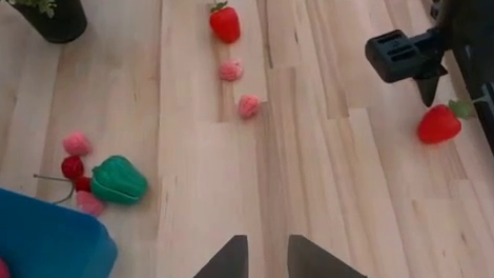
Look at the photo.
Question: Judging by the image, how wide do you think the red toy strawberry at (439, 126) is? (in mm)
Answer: Probably around 39 mm.

